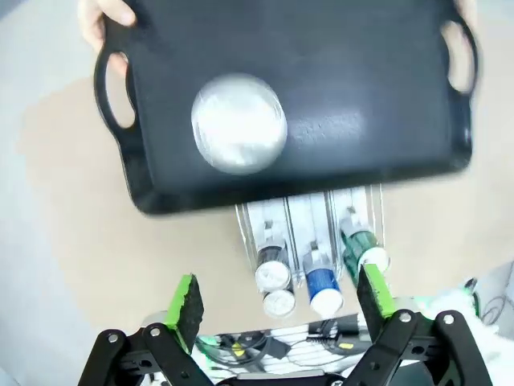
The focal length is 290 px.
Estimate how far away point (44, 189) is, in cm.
54.0
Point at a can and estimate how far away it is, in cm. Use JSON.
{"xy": [325, 297], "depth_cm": 40.7}
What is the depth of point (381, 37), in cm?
25.9
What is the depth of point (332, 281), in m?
0.426
